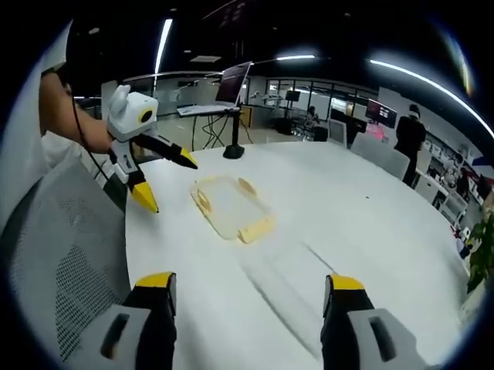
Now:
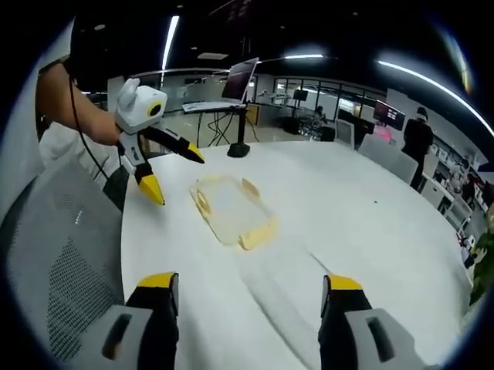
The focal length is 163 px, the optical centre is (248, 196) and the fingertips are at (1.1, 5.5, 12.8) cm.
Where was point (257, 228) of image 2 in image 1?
[255, 223]
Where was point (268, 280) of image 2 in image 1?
[267, 269]
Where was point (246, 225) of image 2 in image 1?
[244, 221]
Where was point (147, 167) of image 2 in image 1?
[139, 174]
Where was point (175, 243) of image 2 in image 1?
[178, 240]
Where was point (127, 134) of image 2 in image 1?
[119, 142]
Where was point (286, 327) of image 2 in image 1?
[286, 310]
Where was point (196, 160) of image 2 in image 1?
[189, 166]
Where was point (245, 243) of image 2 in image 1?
[245, 237]
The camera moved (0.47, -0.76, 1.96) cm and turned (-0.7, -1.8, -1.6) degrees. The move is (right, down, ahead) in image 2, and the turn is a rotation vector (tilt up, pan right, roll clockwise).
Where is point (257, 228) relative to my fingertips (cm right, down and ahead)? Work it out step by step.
In image 1: (255, 223)
Lens distortion: small
Corrected for the turn = (255, 223) rotated by (0.7, 1.8, 1.6) degrees = (259, 221)
Shift in y = 221 - 228 = -7 px, too small to triangulate
Depth: about 26.0 cm
Right of the camera = (x - centre x) * depth / focal length = (257 - 248) * 26.0 / 163 = 1.4 cm
Down from the camera = (y - centre y) * depth / focal length = (228 - 196) * 26.0 / 163 = 5.1 cm
Offset = (right, down, depth) - fingertips = (1.4, 5.1, 26.0) - (1.1, 5.5, 12.8) = (0.3, -0.4, 13.2) cm
Would closing now pinch that exact spot? no
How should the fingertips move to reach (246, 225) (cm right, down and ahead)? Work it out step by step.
In image 1: (244, 221)
Lens distortion: small
Corrected for the turn = (244, 221) rotated by (0.7, 1.8, 1.6) degrees = (248, 219)
Shift in y = 219 - 225 = -6 px, too small to triangulate
Depth: about 26.5 cm
Right of the camera = (x - centre x) * depth / focal length = (246 - 248) * 26.5 / 163 = -0.3 cm
Down from the camera = (y - centre y) * depth / focal length = (225 - 196) * 26.5 / 163 = 4.7 cm
Offset = (right, down, depth) - fingertips = (-0.3, 4.7, 26.5) - (1.1, 5.5, 12.8) = (-1.4, -0.8, 13.7) cm
Would closing now pinch that exact spot? no
